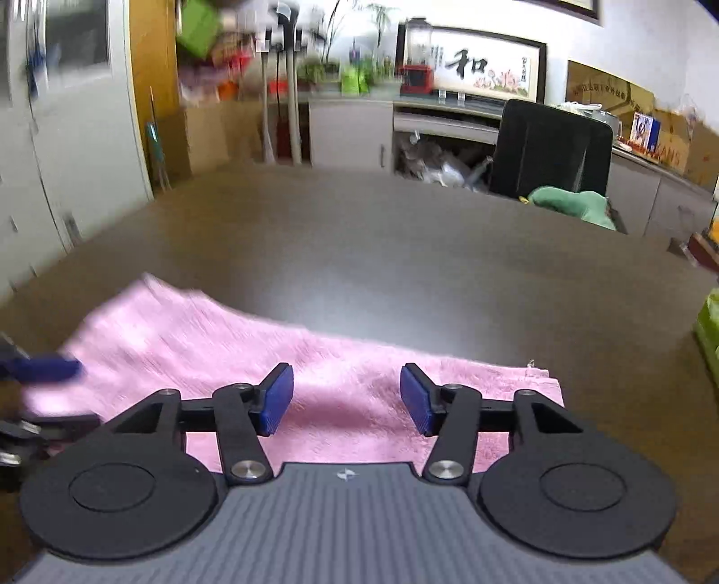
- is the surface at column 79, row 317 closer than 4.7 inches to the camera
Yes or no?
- No.
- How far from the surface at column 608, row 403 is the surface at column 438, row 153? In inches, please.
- 58.1 inches.
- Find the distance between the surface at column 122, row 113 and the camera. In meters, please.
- 0.877 meters.
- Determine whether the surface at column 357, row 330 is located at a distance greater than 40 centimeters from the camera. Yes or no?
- No.
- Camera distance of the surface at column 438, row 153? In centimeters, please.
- 143.4 centimeters.
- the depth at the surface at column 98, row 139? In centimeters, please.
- 82.9 centimeters.
